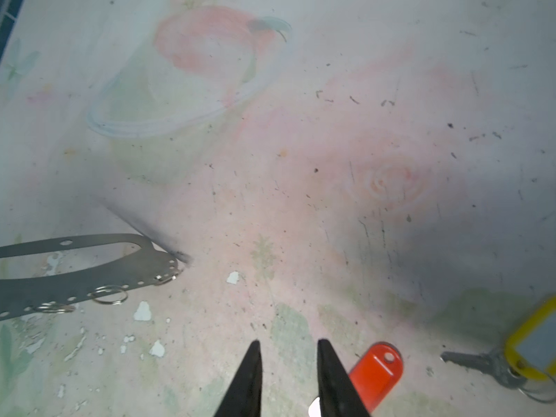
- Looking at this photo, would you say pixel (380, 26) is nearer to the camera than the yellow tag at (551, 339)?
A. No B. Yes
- A
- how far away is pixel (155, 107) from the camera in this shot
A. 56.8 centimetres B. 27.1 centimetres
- B
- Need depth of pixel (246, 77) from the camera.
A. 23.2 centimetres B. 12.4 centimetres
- A
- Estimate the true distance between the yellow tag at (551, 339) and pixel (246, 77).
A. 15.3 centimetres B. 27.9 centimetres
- B
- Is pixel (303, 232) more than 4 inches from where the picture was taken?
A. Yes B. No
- A
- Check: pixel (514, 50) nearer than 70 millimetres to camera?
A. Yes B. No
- B
